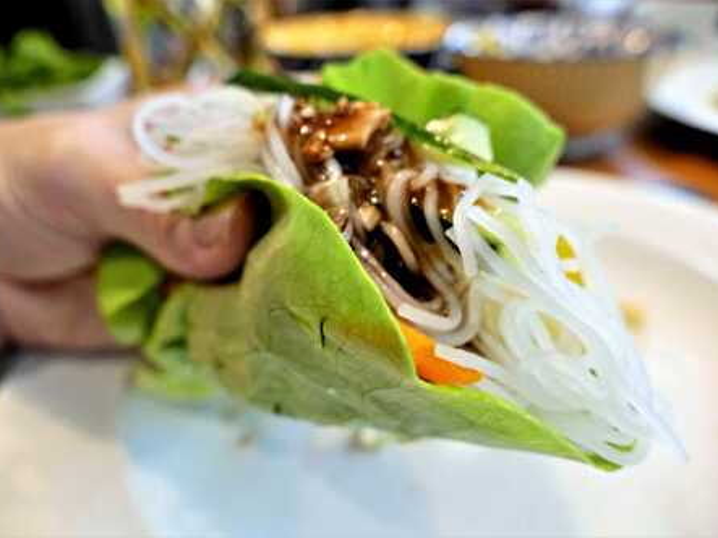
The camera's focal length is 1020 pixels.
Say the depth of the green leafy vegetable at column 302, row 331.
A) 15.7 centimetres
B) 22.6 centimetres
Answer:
B)
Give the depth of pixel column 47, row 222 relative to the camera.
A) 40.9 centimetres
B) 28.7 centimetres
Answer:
B)
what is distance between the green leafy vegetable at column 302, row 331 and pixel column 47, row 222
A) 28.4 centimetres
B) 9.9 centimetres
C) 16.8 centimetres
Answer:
B)
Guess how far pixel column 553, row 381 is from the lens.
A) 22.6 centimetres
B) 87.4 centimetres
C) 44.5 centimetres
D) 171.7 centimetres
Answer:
A)
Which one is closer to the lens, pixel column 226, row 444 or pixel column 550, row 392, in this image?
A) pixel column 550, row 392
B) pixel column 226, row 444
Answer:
A)
